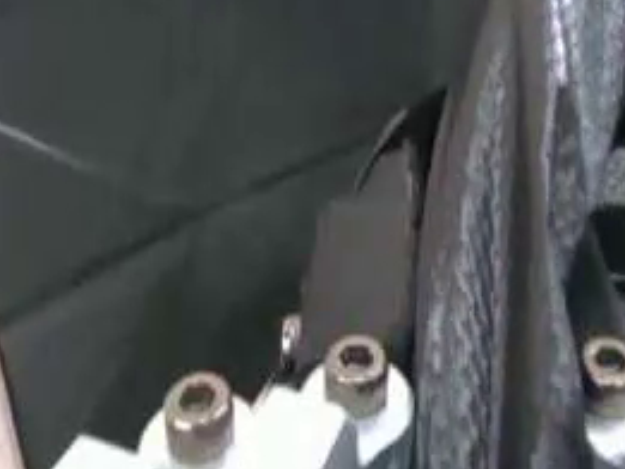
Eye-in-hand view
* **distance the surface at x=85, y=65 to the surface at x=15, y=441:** 12.1 cm.
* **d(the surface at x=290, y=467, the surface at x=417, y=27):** 32.6 cm.
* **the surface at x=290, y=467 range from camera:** 8.1 cm.
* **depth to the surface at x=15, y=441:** 32.8 cm.
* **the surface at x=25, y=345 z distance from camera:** 30.3 cm.
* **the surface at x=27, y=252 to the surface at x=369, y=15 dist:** 17.4 cm.
